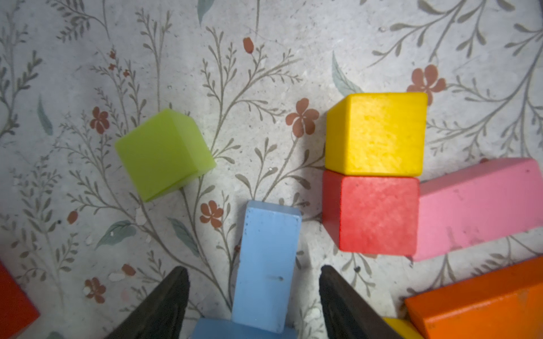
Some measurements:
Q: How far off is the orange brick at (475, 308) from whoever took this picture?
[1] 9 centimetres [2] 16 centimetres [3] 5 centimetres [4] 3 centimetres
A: 1
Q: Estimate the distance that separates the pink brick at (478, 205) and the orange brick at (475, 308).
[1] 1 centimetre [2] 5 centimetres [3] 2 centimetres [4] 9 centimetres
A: 2
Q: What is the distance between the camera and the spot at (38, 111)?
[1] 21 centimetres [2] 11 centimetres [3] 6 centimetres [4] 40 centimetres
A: 2
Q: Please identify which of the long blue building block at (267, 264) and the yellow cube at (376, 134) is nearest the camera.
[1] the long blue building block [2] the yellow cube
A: 2
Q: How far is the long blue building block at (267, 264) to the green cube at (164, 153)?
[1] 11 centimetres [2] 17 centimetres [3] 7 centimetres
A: 3
